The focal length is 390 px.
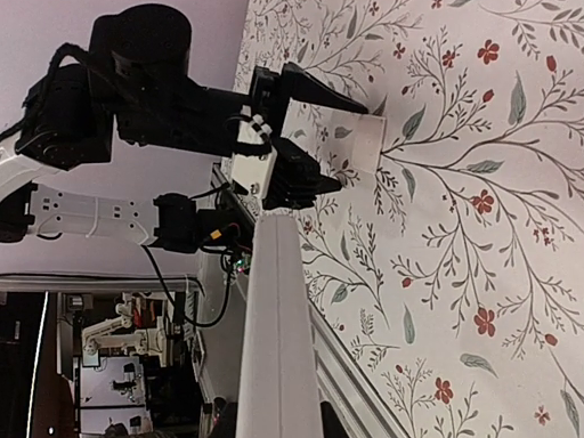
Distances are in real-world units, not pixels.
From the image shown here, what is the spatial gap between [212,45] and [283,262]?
0.695m

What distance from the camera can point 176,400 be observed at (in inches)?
145.29

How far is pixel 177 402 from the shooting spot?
145.02 inches

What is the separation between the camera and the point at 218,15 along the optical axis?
674 mm

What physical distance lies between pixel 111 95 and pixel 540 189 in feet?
0.941

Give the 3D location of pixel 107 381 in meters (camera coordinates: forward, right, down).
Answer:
(3.728, -2.024, 1.810)

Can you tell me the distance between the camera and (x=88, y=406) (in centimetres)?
342.8

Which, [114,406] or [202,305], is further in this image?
[114,406]

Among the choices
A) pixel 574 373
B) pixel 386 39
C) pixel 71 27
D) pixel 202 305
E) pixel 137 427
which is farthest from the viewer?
pixel 137 427

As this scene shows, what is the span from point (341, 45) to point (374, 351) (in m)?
0.296

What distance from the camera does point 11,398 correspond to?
372.4cm

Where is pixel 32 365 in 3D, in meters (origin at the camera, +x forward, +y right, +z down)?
(4.007, -3.330, 1.908)

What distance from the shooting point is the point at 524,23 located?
0.184 meters

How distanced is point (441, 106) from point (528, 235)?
0.362 feet

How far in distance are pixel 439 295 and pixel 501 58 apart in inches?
6.35

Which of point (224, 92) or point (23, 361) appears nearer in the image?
point (224, 92)

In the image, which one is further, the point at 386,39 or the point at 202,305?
the point at 202,305

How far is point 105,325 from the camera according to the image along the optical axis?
4.282 ft

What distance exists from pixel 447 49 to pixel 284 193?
0.155 m

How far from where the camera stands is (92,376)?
372.8 cm

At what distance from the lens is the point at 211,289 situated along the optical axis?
2.698 feet

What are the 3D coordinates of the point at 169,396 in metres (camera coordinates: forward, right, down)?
(3.699, -1.283, 1.885)

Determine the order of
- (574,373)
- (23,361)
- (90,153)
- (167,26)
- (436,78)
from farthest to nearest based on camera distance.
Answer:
(23,361) > (90,153) > (436,78) > (167,26) > (574,373)
